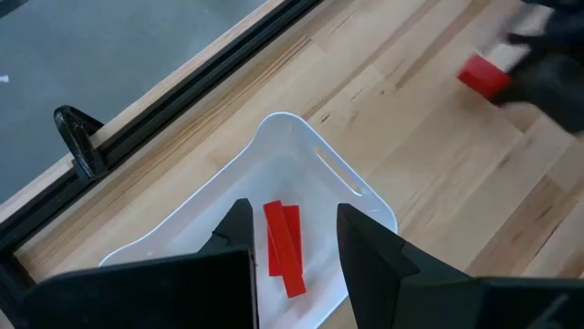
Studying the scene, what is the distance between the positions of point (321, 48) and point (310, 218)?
19.0 centimetres

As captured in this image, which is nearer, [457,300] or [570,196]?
[457,300]

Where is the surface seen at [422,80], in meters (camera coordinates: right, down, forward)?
(0.145, -0.098, 0.334)

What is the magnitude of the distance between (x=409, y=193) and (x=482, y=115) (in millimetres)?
128

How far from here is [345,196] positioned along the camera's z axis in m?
0.30

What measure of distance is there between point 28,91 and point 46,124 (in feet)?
0.49

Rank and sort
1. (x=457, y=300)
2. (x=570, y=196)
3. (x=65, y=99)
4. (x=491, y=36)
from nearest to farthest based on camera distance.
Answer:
(x=457, y=300), (x=570, y=196), (x=491, y=36), (x=65, y=99)

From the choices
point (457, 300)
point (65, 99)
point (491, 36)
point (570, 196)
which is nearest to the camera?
point (457, 300)

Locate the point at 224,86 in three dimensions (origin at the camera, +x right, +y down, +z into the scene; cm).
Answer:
(-7.5, -8.7, 31.8)

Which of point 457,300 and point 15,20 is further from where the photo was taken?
point 15,20

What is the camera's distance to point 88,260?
0.903ft

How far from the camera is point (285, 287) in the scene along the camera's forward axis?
0.28 m

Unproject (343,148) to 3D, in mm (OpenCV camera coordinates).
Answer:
(52, -20, 311)

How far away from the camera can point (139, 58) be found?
116.2 centimetres

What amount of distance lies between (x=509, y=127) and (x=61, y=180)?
0.47 metres

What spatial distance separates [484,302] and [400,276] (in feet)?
0.08

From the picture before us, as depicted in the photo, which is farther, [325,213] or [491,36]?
[491,36]

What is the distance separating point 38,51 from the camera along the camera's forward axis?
114.4 centimetres

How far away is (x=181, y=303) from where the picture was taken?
4.9cm

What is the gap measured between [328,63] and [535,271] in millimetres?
305

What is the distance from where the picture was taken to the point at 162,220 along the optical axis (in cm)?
28.6

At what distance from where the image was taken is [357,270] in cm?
8.2

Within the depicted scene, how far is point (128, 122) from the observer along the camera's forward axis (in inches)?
11.49
